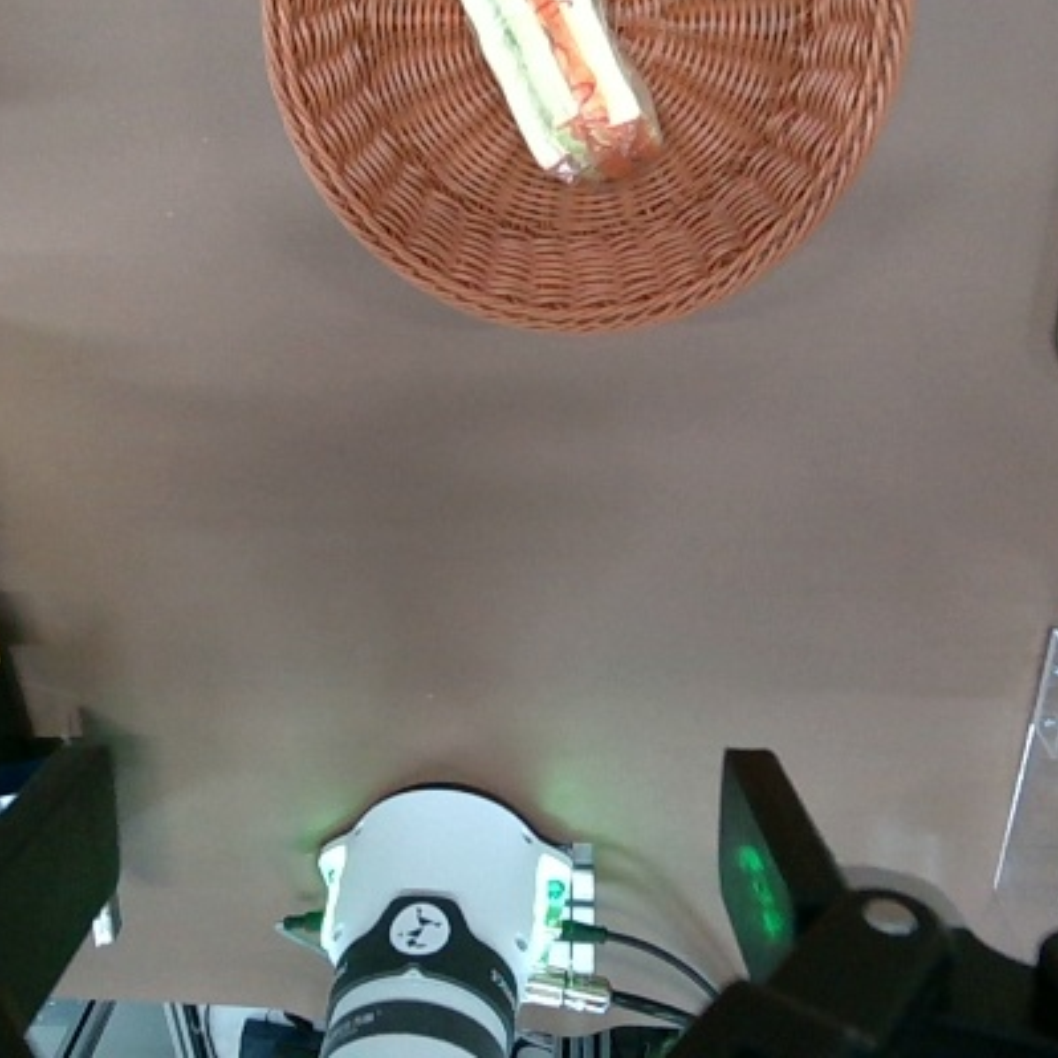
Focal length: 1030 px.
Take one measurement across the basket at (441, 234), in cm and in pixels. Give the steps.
Actual size ≈ 29.2 cm
Opposite edges: (269, 58), (905, 58)
Apparent size = 905 − 269 = 636 px
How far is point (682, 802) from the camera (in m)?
0.731
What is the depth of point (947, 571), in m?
0.633
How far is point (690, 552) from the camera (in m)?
0.643
